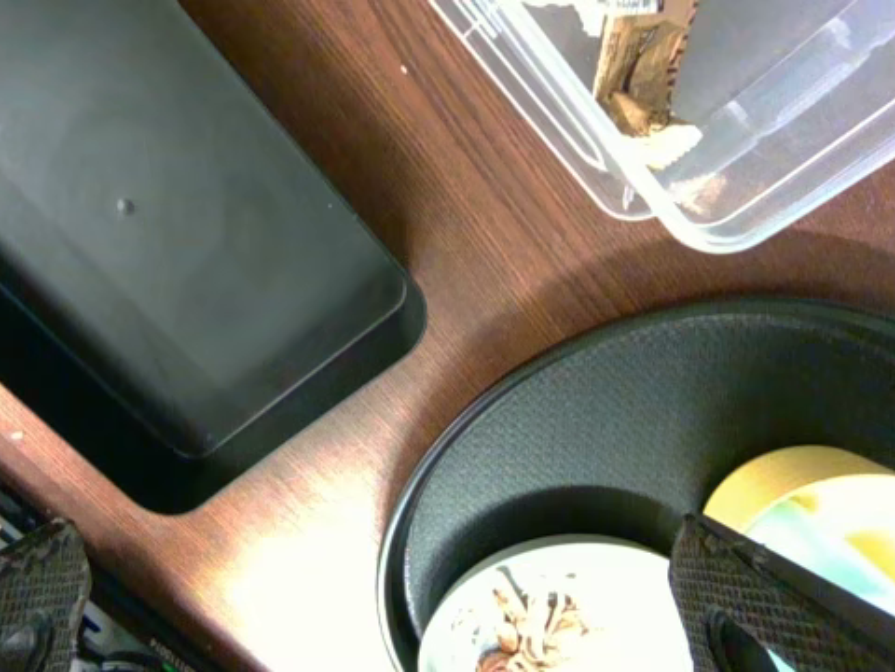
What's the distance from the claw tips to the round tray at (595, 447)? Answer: 26 cm
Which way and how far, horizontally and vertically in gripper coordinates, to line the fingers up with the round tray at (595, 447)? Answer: right: 12 cm; down: 13 cm
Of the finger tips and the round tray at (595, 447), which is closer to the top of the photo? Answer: the round tray at (595, 447)
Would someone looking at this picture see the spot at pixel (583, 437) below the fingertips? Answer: no
